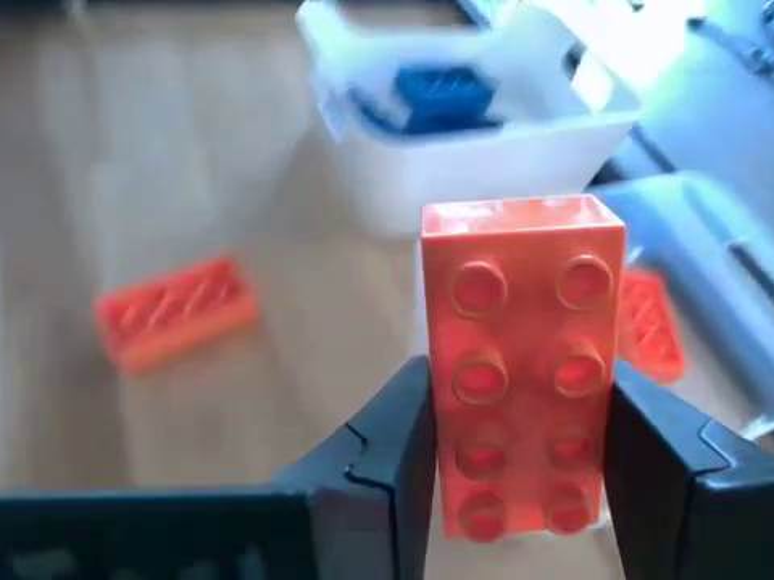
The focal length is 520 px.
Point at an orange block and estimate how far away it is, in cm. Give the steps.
Position in the image: (521, 255)
Opposite edges: (431, 374), (611, 363)
Size in the image = √((611 - 431)² + (374 - 363)²) = 180 px
Physical size ≈ 3.1 cm
Depth = focal length · physical size / size in the image = 520 · 3.1 / 180 = 9.0 cm
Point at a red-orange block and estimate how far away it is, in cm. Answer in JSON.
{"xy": [650, 337], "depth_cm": 29.7}
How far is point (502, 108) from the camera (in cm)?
43.6
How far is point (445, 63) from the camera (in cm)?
37.9
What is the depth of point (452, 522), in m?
0.101
